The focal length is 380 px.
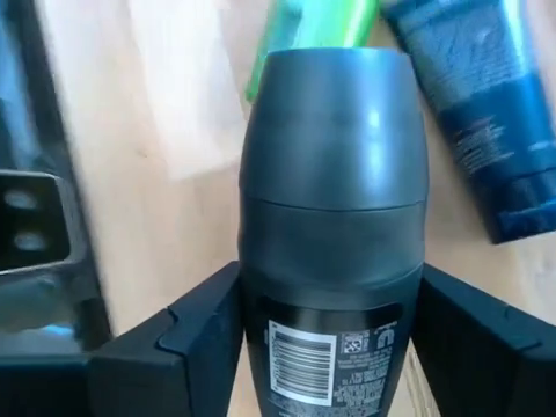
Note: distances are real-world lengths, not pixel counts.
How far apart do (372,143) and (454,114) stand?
7.1cm

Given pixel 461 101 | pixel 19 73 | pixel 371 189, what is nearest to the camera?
pixel 371 189

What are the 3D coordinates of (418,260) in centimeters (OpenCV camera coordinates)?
(3.1, 1.1, 8.0)

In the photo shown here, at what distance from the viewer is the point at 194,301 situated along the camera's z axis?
0.077 m

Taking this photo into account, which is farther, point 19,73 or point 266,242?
point 19,73

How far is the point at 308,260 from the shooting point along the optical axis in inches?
2.87

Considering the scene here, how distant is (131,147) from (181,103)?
0.033 meters

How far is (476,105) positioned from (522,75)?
0.054ft

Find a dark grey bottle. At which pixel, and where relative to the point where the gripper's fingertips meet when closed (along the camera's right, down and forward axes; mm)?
[334,198], offset (-5, -20, -40)

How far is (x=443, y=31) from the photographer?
0.415ft

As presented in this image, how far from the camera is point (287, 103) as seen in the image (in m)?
0.072

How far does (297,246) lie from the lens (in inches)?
2.89

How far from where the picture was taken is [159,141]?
17.8 cm

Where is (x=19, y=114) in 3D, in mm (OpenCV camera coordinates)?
(-129, -47, 190)

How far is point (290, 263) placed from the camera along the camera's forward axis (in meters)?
0.075

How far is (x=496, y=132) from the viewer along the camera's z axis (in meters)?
0.114

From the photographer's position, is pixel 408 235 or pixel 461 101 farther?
pixel 461 101

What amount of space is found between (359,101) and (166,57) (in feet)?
0.449
